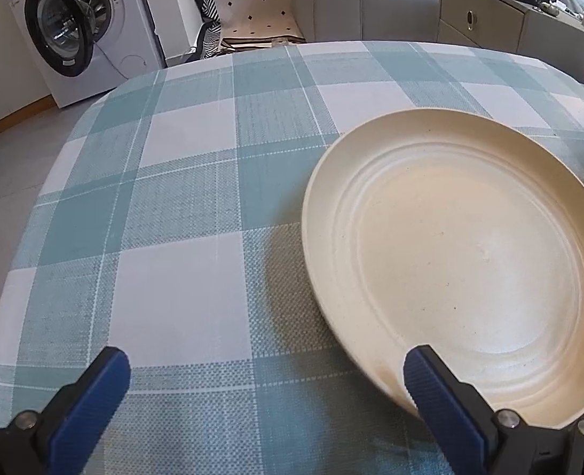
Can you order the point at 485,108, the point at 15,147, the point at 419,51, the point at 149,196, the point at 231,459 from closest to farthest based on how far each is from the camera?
1. the point at 231,459
2. the point at 149,196
3. the point at 485,108
4. the point at 419,51
5. the point at 15,147

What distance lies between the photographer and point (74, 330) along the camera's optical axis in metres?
0.15

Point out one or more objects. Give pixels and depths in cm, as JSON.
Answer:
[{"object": "large cream plate", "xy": [467, 266], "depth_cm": 15.9}, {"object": "checked tablecloth", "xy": [190, 218], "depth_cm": 19.1}]

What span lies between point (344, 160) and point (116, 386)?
6.42 inches

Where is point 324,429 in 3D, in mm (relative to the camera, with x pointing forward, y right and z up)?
(119, 15, -79)

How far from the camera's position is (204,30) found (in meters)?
1.46

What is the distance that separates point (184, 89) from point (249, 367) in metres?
0.27

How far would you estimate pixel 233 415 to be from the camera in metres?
0.12

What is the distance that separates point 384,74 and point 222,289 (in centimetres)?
25.8

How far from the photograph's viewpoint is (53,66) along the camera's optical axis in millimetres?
1036

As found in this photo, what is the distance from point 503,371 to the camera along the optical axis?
122 millimetres

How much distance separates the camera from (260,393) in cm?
13.0

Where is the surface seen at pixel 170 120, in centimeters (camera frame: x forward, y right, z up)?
(26.0, -10.5, 10.4)

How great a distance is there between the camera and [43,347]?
0.14 metres

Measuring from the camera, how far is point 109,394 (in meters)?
0.08

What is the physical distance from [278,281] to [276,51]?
28.7cm

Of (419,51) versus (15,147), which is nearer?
(419,51)

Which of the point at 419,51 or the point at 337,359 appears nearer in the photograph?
the point at 337,359
